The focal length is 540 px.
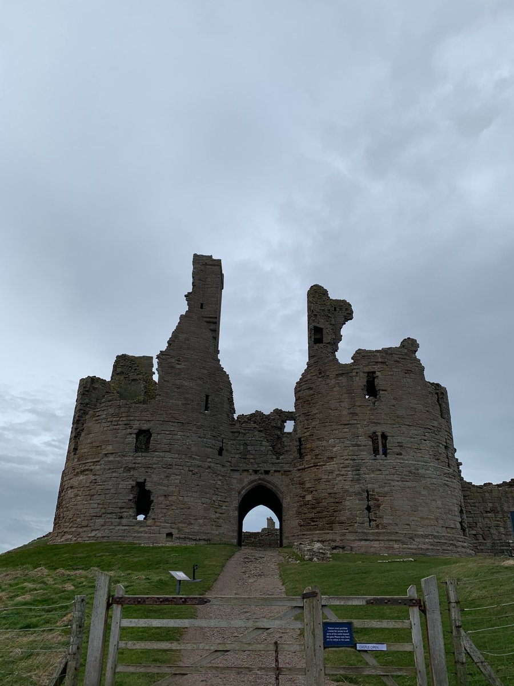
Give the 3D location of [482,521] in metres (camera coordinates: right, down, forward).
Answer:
(13.64, 10.77, 32.56)

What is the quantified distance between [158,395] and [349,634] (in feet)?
77.3

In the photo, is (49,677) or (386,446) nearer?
(49,677)

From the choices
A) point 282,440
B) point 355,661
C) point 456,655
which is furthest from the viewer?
point 282,440

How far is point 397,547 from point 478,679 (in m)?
16.6

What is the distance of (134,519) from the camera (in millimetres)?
26344

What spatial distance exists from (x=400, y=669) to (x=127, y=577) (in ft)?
40.8

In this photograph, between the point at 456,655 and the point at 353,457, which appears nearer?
the point at 456,655

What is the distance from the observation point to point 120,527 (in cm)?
2611

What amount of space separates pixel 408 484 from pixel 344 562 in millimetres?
6103

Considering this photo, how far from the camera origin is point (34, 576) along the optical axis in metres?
19.1

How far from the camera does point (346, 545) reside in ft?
81.1

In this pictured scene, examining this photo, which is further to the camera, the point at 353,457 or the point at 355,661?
the point at 353,457

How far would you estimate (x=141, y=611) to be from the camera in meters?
12.3

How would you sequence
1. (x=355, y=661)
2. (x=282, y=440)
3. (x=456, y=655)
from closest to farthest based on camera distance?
1. (x=456, y=655)
2. (x=355, y=661)
3. (x=282, y=440)

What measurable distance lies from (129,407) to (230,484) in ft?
22.6

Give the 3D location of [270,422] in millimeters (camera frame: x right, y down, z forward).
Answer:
(825, 4899, 33062)

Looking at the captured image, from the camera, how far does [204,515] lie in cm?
2742

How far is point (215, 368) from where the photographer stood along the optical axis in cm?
3127

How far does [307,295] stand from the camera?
3266 cm

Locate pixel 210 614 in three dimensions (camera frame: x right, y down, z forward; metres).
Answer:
(-1.20, 7.00, 13.90)

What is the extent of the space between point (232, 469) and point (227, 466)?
0.33 m

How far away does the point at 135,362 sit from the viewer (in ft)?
119
